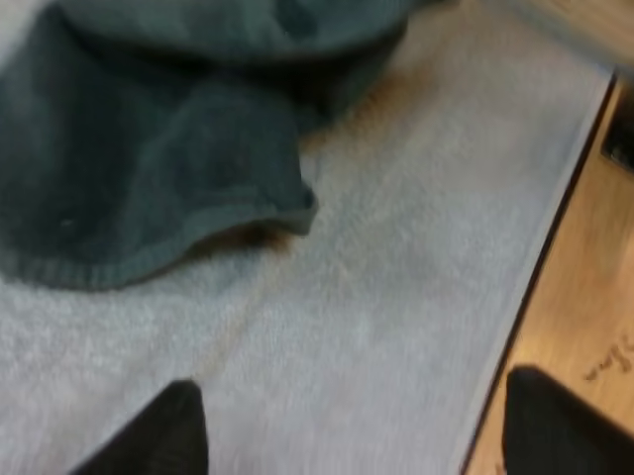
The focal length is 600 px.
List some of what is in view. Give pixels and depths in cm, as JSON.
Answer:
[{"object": "table", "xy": [575, 328], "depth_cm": 39.4}]

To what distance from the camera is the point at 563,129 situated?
0.476 meters

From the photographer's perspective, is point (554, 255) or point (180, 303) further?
point (554, 255)

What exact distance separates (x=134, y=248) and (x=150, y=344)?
50mm

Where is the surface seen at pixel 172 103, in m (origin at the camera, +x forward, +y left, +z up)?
(0.344, 0.089, 0.083)

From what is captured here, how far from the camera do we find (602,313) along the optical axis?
1.334 feet

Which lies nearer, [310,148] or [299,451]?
[299,451]

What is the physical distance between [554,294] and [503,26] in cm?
24.3

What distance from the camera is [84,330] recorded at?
0.988 feet

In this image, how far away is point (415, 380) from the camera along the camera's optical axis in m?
0.344

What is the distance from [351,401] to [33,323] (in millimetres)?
165

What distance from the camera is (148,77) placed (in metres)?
0.341

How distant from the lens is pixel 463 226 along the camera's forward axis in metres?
0.404

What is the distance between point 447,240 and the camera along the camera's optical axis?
394 millimetres

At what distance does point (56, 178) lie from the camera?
0.308m

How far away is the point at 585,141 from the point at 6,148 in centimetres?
40.4

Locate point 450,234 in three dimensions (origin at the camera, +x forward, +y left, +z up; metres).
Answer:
(0.397, -0.079, 0.009)
